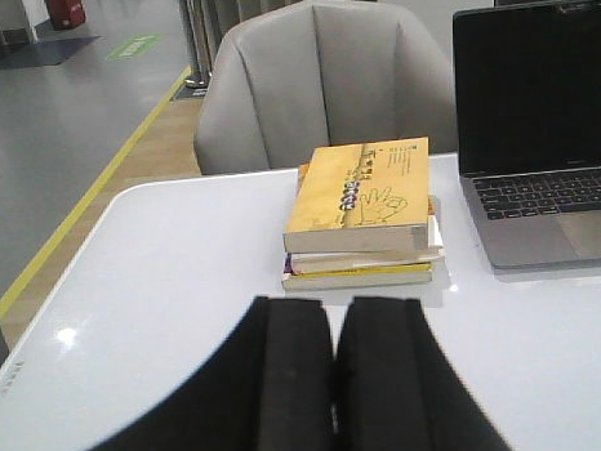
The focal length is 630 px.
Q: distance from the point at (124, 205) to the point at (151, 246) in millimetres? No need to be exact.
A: 133 mm
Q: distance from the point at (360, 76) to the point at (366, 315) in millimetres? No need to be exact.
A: 1070 mm
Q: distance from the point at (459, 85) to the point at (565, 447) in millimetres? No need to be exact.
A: 457 mm
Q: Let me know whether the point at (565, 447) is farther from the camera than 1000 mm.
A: No
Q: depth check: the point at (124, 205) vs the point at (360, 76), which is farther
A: The point at (360, 76)
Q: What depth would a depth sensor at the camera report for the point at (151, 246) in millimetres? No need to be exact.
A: 774 mm
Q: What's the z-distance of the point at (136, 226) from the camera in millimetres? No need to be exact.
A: 824 mm
